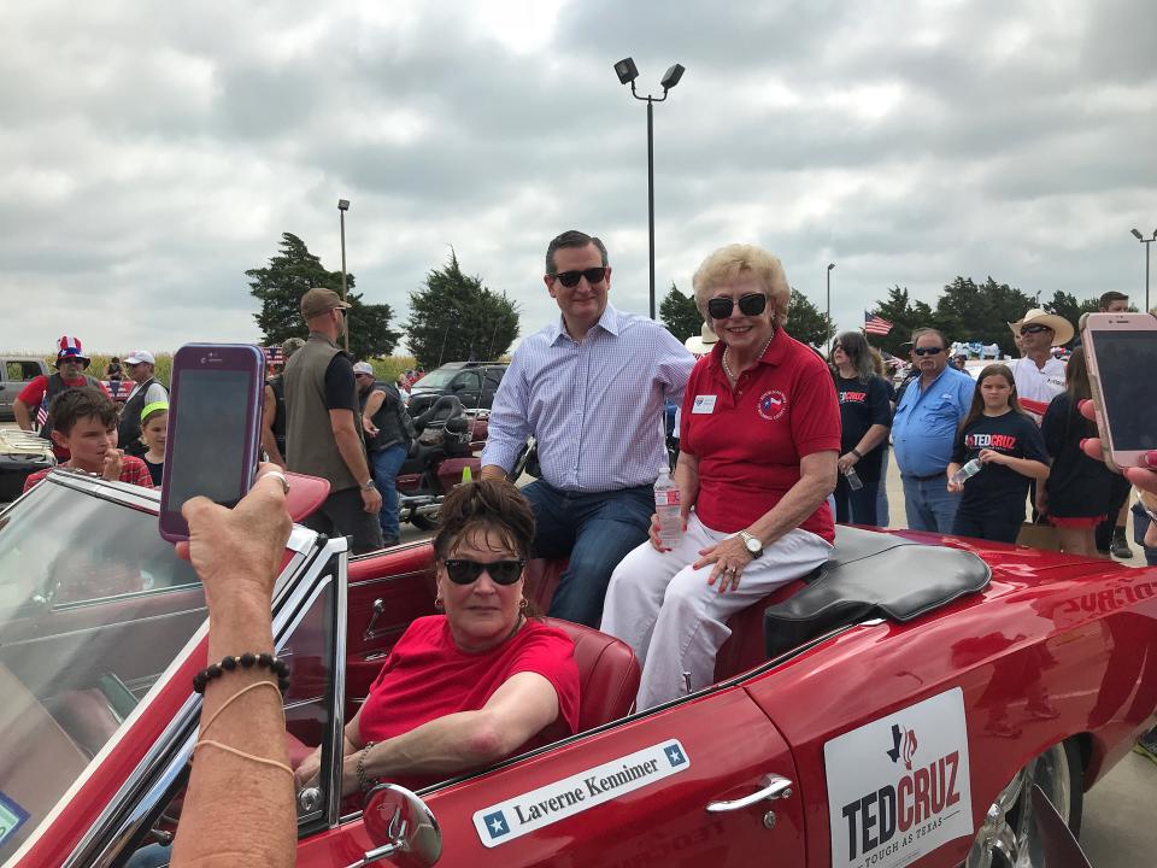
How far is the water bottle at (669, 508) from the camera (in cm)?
270.9
